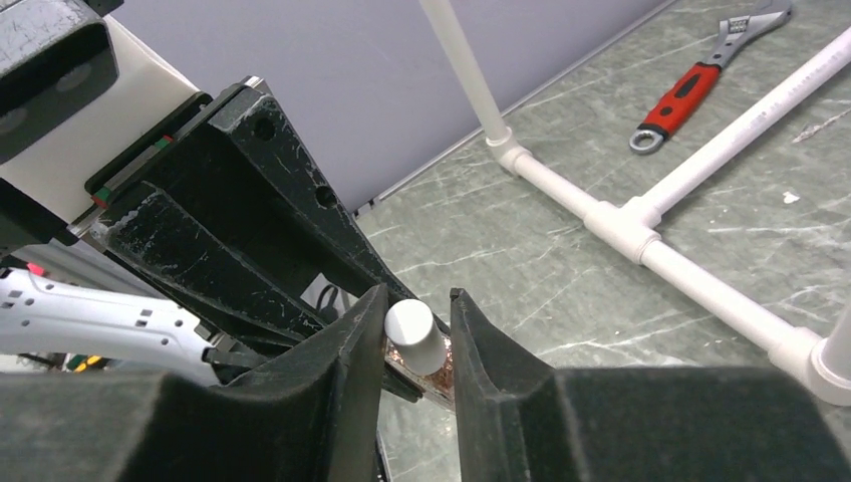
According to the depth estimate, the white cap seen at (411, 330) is 0.13 meters from the camera.
